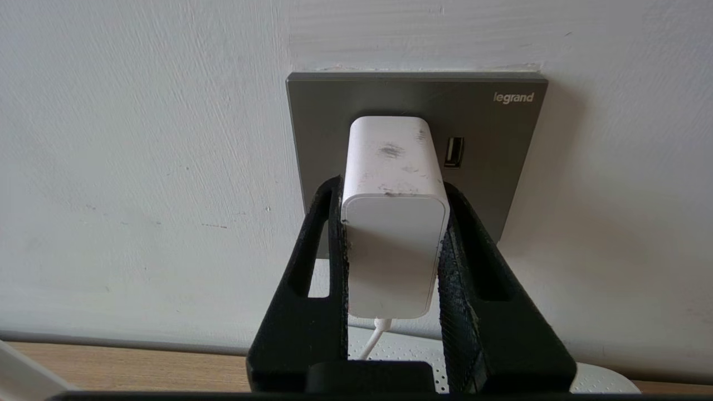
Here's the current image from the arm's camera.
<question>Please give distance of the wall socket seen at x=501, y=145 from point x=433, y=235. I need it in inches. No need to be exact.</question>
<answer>2 in</answer>
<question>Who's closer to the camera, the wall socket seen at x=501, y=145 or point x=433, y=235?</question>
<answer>point x=433, y=235</answer>
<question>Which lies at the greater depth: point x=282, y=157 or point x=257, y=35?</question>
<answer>point x=282, y=157</answer>
